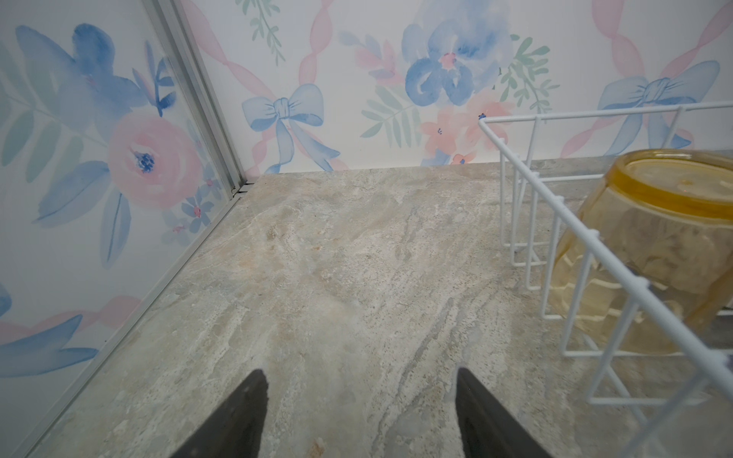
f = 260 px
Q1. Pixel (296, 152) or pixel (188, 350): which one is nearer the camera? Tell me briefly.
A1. Of pixel (296, 152) and pixel (188, 350), the one in front from the camera's view is pixel (188, 350).

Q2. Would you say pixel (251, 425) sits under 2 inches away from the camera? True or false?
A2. False

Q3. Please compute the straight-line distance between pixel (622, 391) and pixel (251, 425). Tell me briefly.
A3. distance from pixel (622, 391) to pixel (251, 425) is roughly 8.7 inches

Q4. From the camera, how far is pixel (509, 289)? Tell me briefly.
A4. Pixel (509, 289) is at a depth of 9.1 inches.

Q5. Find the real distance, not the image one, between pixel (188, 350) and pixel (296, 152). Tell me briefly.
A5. The direct distance between pixel (188, 350) and pixel (296, 152) works out to 13.8 inches.

